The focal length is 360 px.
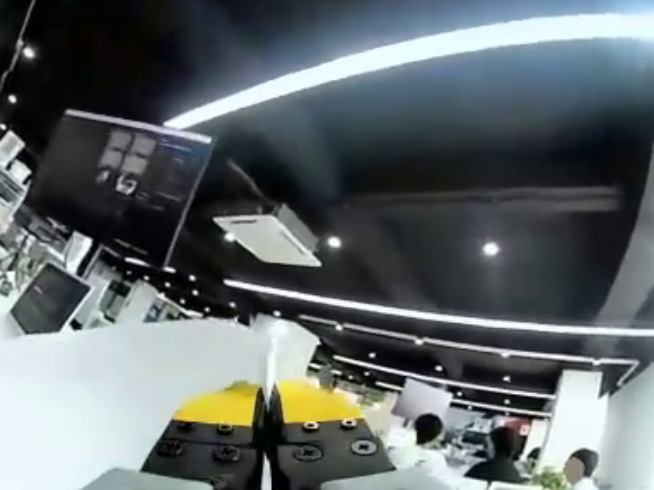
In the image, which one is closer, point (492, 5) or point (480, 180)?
point (492, 5)

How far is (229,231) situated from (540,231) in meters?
3.12

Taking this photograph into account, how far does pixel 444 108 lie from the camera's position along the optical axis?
2.12 meters

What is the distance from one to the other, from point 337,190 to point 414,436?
7.658 ft

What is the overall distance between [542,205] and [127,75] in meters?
3.63

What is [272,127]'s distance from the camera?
8.861 ft

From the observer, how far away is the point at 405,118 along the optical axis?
2.29 meters

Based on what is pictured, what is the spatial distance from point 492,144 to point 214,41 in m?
2.03

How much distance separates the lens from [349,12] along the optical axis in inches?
67.57

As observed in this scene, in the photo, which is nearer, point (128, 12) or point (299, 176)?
point (128, 12)

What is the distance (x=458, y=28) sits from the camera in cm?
125.9

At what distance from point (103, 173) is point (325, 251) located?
3188mm

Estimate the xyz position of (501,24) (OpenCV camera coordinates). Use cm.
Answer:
(75.4, -86.0, 113.9)

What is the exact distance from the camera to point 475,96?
77.50 inches

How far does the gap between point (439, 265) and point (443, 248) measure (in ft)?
1.06

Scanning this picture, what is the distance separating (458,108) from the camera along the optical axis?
82.01 inches

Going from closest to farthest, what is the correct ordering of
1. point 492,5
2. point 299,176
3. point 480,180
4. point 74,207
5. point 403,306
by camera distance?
1. point 74,207
2. point 492,5
3. point 480,180
4. point 299,176
5. point 403,306

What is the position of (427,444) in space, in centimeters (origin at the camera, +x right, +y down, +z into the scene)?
(81.6, 150.4, 235.9)

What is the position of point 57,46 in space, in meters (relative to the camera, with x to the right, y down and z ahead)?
(-2.482, -1.884, 2.294)

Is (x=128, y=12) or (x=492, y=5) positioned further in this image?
(x=128, y=12)

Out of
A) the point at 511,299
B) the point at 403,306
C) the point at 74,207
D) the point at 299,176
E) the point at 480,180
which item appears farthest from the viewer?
the point at 403,306

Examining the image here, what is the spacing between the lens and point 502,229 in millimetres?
2863

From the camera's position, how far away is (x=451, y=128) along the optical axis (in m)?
2.24
